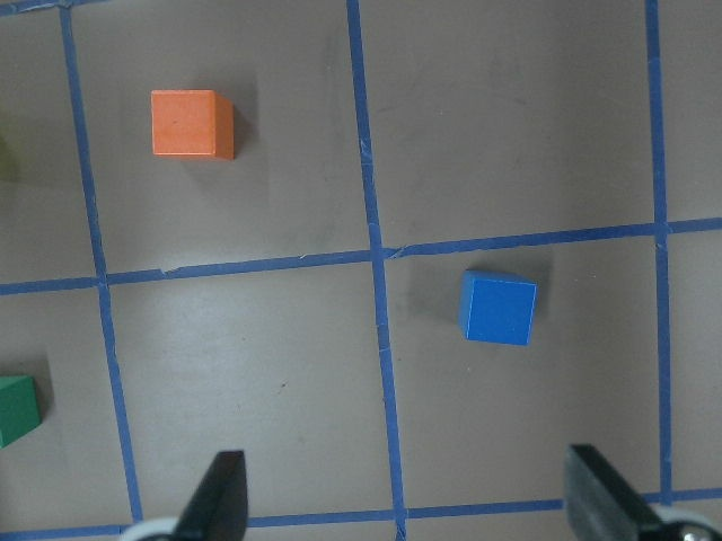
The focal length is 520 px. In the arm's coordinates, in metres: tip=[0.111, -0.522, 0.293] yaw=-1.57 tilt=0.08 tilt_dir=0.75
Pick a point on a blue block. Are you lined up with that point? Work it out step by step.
Blue block: at (498, 301)
Spot straight below the gripper: (396, 318)
Gap right in the picture ≈ 0.076 m
Gap up in the picture ≈ 0.021 m
Picture right, in the arm's axes = (cos(yaw), sin(yaw)) = (cos(-1.57), sin(-1.57)) = (0.001, -1.000)
Picture up, in the arm's axes = (-sin(yaw), cos(yaw)) = (1.000, 0.001)
Move = gap right × picture right + gap up × picture up = 0.076 × (0.001, -1.000) + 0.021 × (1.000, 0.001) = (0.021, -0.076) m
Target = tip + move = (0.111, -0.522) + (0.021, -0.076) = (0.132, -0.598) m
Distance to move = √(0.021² + (-0.076)²) = 0.079 m
Lined up (within 0.02 m)? 0.079 ≥ 0.02, so no
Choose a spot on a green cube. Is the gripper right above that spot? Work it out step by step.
Green cube: at (18, 402)
Spot straight below the gripper: (396, 318)
Gap right in the picture ≈ -0.333 m
Gap up in the picture ≈ -0.068 m
Picture right, in the arm's axes = (cos(yaw), sin(yaw)) = (cos(-1.57), sin(-1.57)) = (0.001, -1.000)
Picture up, in the arm's axes = (-sin(yaw), cos(yaw)) = (1.000, 0.001)
Move = gap right × picture right + gap up × picture up = -0.333 × (0.001, -1.000) + (-0.068) × (1.000, 0.001) = (-0.068, 0.333) m
Target = tip + move = (0.111, -0.522) + (-0.068, 0.333) = (0.043, -0.189) m
Distance to move = √((-0.068)² + 0.333²) = 0.340 m
Lined up (within 0.02 m)? 0.340 ≥ 0.02, so no
